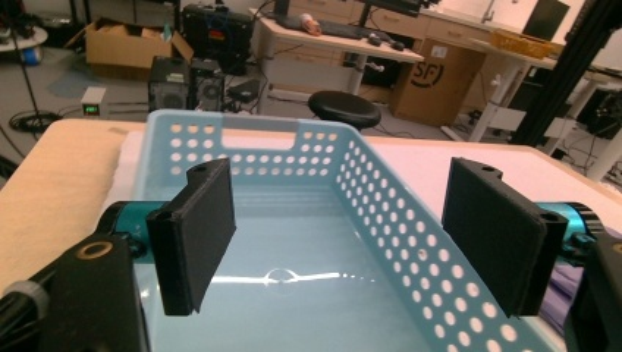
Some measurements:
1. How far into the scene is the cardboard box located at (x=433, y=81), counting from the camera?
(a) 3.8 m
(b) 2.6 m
b
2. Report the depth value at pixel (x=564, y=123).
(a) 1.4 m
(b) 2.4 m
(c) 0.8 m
b
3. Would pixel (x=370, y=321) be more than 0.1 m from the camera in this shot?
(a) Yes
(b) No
a
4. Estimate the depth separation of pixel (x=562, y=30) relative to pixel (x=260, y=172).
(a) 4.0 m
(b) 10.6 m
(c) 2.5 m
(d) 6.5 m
c
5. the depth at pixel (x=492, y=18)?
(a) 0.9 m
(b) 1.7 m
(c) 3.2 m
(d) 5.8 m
c
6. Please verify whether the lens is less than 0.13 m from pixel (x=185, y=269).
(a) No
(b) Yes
b
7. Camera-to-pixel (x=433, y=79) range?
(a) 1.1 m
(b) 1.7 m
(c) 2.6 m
c
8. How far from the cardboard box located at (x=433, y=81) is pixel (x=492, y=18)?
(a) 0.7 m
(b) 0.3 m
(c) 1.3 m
c
